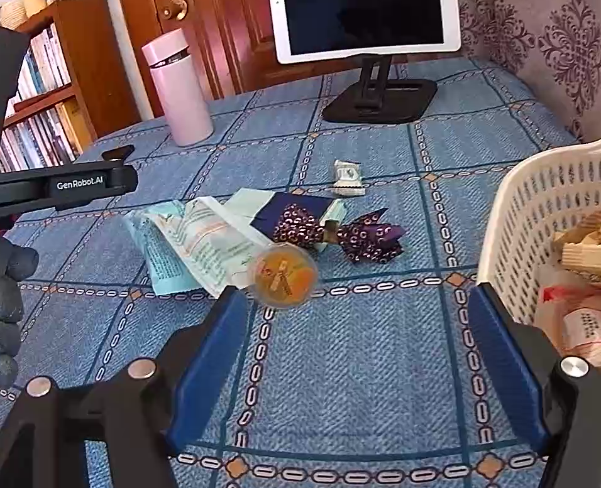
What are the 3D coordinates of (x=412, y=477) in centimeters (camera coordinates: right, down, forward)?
(4.8, 11.3, 15.5)

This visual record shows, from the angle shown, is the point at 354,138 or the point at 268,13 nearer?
the point at 354,138

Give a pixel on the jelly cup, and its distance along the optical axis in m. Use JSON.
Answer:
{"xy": [283, 271], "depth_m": 0.253}

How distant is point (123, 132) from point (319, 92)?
0.397 meters

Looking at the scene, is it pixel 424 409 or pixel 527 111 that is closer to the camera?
pixel 424 409

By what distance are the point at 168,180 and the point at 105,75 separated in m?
0.810

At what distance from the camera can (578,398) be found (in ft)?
0.186

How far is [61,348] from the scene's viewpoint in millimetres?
279

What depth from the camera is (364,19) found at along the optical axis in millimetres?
394

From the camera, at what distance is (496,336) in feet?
0.279

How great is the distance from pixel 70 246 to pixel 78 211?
0.273 feet

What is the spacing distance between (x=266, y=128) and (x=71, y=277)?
1.037ft

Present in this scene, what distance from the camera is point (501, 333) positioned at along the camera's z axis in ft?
0.270

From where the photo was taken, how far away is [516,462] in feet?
0.459

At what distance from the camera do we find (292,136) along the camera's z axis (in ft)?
1.539

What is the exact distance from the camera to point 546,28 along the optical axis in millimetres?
337

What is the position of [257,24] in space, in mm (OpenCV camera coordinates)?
(-139, -606, 963)

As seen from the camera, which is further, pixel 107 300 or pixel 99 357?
pixel 107 300
